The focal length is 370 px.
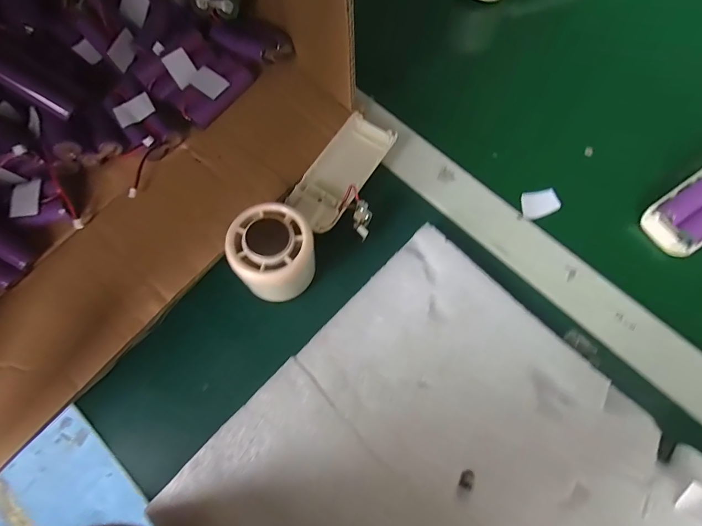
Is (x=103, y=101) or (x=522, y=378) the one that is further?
(x=103, y=101)

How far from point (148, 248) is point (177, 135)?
10.0 centimetres

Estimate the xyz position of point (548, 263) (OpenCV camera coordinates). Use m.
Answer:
(0.155, 0.000, 0.287)

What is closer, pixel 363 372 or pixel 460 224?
pixel 363 372

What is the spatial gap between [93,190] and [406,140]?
266 millimetres

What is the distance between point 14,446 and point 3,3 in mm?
311

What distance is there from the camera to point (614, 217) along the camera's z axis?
36.0 cm

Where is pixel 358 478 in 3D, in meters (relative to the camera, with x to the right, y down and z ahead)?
(0.005, 0.138, 0.235)

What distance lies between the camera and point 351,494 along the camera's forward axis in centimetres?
23.0

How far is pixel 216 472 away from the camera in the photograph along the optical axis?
9.54 inches

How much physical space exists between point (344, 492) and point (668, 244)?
0.987ft

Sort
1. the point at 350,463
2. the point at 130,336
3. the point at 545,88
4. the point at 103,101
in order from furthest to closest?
the point at 545,88 > the point at 103,101 > the point at 130,336 > the point at 350,463

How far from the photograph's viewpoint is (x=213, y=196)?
0.303 m

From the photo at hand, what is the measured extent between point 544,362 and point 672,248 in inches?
5.61

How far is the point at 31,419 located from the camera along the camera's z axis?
25.4 centimetres

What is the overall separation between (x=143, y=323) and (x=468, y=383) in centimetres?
23.9

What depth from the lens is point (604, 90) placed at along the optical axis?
0.358m

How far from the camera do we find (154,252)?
288mm

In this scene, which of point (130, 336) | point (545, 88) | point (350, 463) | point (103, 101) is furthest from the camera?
point (545, 88)

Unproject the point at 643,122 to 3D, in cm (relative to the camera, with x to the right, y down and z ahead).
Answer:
(27.8, -13.3, 34.8)

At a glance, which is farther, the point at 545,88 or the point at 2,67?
the point at 545,88

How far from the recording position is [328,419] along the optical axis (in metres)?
0.248

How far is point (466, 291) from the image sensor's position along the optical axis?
0.262 m
